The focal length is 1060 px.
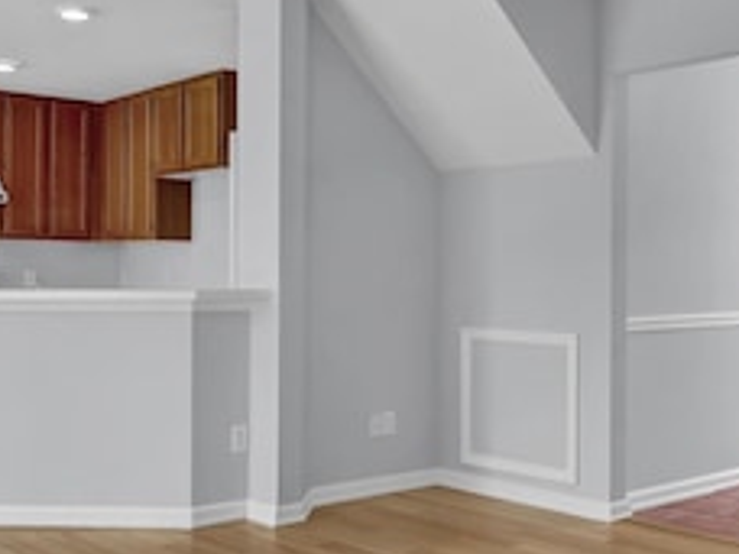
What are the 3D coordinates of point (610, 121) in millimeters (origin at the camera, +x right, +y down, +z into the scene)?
(1125, -717, 4845)

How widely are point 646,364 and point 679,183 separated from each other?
937 mm

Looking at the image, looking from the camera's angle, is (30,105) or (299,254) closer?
(299,254)

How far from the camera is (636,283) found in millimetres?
4931

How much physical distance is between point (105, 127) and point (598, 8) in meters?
4.26

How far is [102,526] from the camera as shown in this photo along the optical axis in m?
4.64

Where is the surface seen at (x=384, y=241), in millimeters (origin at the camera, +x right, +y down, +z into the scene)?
(86, -179, 5395)

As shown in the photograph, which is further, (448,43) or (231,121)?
(231,121)

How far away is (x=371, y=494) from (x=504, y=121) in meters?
1.96

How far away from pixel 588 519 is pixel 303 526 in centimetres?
131

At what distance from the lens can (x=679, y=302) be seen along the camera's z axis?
5138 mm

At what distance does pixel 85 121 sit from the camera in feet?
26.1

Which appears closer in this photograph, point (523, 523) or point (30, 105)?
point (523, 523)

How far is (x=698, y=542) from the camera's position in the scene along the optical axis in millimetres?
4381

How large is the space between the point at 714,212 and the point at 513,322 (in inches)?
46.9

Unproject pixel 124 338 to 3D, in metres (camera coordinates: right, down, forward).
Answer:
(-1.06, 0.27, 4.70)

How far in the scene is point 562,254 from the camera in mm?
5030

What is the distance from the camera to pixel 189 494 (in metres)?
4.66

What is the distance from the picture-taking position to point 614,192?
4833 millimetres

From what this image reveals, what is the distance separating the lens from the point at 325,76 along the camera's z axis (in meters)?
5.14

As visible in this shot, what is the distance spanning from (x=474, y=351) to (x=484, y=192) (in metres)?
0.82
